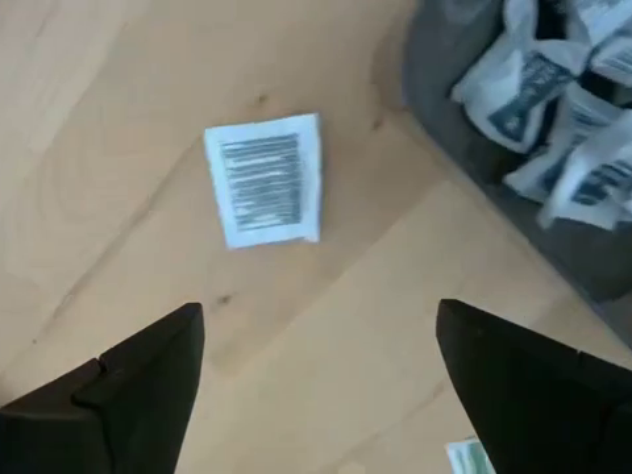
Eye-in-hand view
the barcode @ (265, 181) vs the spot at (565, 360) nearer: the spot at (565, 360)
